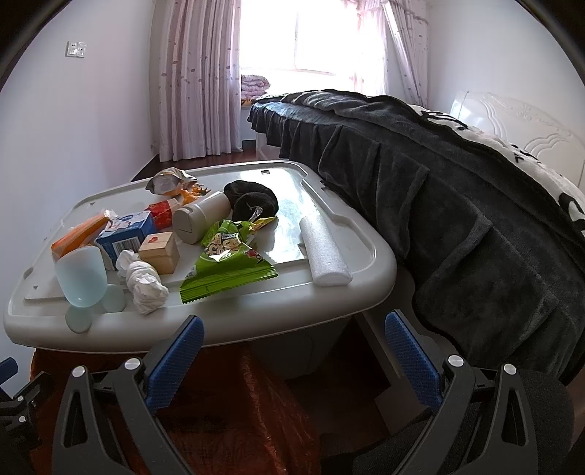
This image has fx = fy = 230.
(1) Give an estimate of the distance between the blue carton at pixel (126, 234) and the crumpled white tissue at pixel (144, 283). (Unit: millimeters)
Solution: 87
(2) The blue carton at pixel (126, 234): less than 90 mm from camera? Answer yes or no.
Solution: no
(3) Depth check: which is nearer the camera, the black cloth at pixel (252, 201) or the crumpled white tissue at pixel (144, 283)?
Solution: crumpled white tissue
(4) Which one is closer up, the small wooden box at pixel (161, 250) or the grey bottle at pixel (199, 219)?
Solution: small wooden box
(5) What's the depth to the green snack bag at pixel (227, 263)? (Unit: millimeters)
Solution: 173
(6) What's the length of the vector from the green snack bag at pixel (227, 263) to the grey bin lid at pixel (366, 270)? (Unit: millimeters)
Solution: 143
(7) Find the distance between the orange trash bag at pixel (249, 402) and the camera. (Unit: millimeters)
Solution: 170
(8) How far off is the white foam roll at pixel (324, 252) from whoever took this picture? (Unit: millimeters)
Solution: 224
